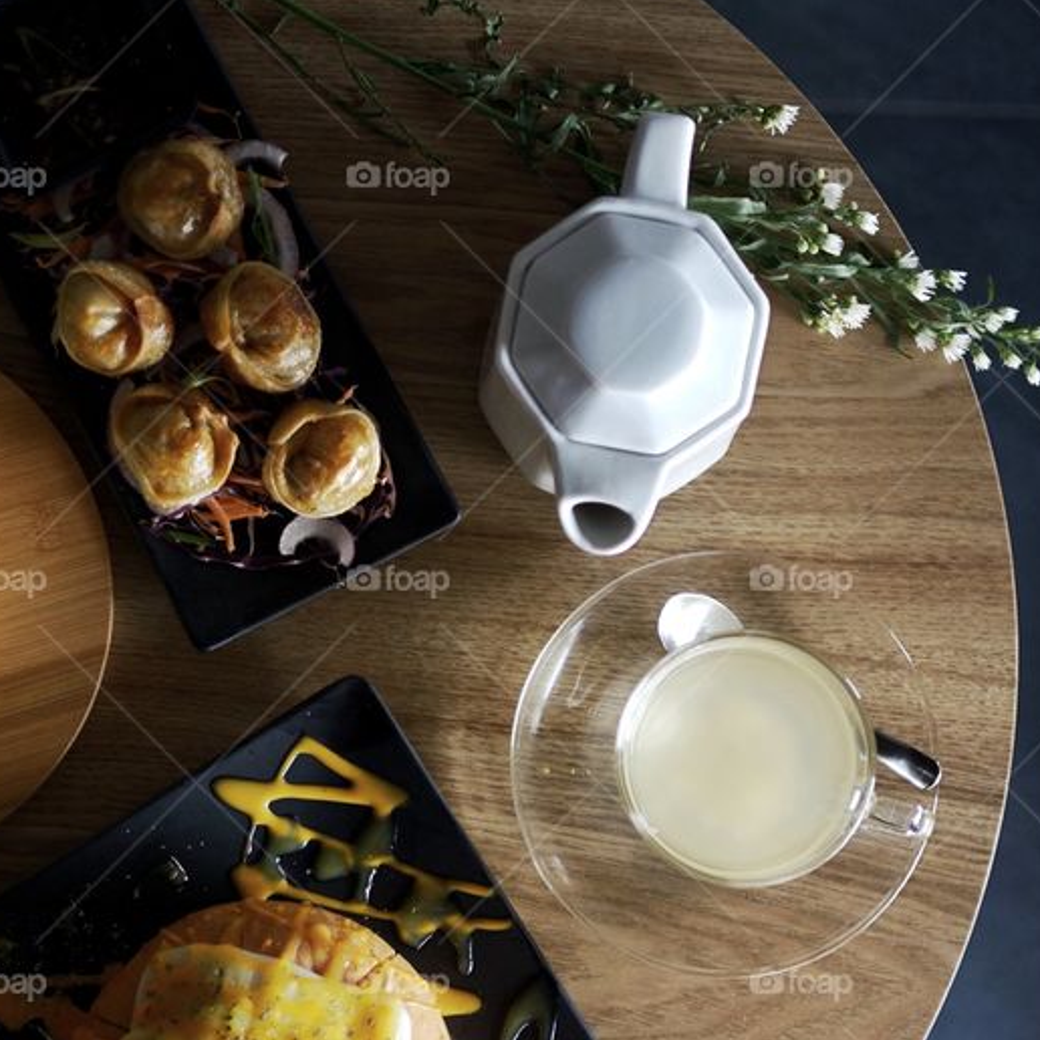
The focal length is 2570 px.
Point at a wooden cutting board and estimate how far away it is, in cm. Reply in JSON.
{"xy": [1, 597], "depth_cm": 86.2}
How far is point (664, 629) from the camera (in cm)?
86.1
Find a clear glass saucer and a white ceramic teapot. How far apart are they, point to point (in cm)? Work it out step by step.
Clear glass saucer: at (593, 783), depth ≈ 86.6 cm
White ceramic teapot: at (625, 347), depth ≈ 79.9 cm
Difference across the image ≈ 13.8 cm
Depth difference = 86.6 - 79.9 = 6.7 cm
Straight-line distance = √(difference across the image² + depth difference²) = √(13.8² + 6.7²) = 15.3 cm
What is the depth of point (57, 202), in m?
0.844
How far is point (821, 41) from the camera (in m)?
1.122
